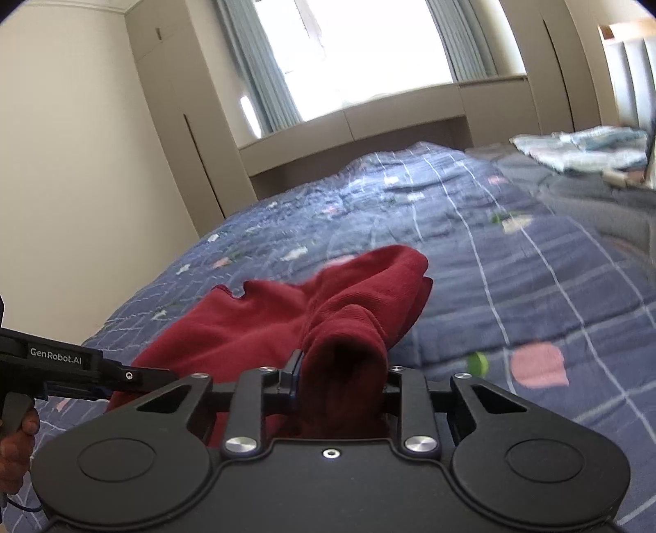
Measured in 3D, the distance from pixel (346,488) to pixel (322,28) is 262.0 cm.
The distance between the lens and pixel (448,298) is 26.1 cm.
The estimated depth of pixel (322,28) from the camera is 175.0 cm.
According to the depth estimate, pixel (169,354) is 19.8 cm from the camera.
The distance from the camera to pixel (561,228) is 27.5 cm.
